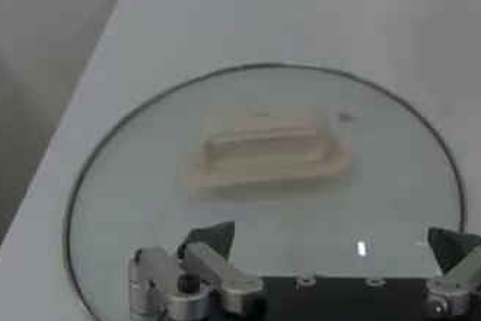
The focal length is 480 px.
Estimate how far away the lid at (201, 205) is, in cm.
33.0
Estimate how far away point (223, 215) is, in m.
0.315
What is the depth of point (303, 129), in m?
0.304
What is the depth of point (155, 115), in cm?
38.5
